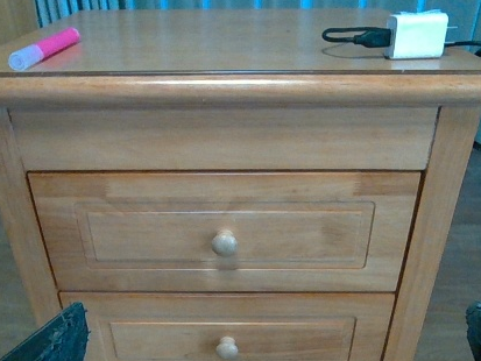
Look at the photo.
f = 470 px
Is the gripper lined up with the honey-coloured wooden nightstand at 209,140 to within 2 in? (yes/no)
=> no
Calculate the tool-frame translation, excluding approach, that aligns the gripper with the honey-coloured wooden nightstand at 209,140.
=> 1.1 in to the left, 3.3 in down
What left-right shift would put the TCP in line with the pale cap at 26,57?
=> 7.3 in to the left
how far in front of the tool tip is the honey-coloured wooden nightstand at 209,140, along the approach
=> 12.3 in
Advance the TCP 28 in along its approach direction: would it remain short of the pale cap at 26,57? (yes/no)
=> no
